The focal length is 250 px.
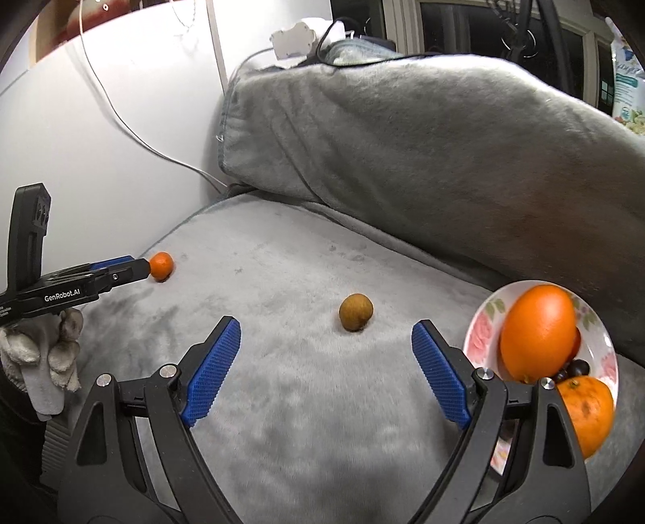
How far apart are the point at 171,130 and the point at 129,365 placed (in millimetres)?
336

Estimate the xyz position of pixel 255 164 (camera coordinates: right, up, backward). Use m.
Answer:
(-0.102, 0.135, -0.346)

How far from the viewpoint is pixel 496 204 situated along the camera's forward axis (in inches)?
6.32

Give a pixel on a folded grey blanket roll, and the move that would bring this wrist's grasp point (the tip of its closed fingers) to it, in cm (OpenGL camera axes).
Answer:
(423, 133), offset (8.0, 13.5, -4.4)

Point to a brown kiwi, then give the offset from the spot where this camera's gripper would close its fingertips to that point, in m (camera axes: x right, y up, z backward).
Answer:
[355,312], offset (0.024, -0.009, -0.063)

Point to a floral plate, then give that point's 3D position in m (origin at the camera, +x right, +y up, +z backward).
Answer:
[481, 334], at (0.119, -0.061, -0.153)

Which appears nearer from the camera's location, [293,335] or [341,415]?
[341,415]

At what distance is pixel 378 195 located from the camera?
25.3 cm

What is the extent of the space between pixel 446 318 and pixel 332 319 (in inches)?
3.99

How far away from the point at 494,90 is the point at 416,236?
169 mm

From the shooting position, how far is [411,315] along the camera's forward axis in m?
0.204

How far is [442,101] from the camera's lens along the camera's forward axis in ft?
0.486

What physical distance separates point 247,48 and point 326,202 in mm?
326

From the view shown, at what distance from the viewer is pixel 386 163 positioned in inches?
8.46

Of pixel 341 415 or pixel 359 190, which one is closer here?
pixel 341 415

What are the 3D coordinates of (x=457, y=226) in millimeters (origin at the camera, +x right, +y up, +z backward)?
(121, 26, -202)

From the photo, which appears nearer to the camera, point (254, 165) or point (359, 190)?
point (359, 190)

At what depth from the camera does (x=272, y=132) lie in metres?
0.313

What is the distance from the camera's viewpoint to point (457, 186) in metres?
0.179

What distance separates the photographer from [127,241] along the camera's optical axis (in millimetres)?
306
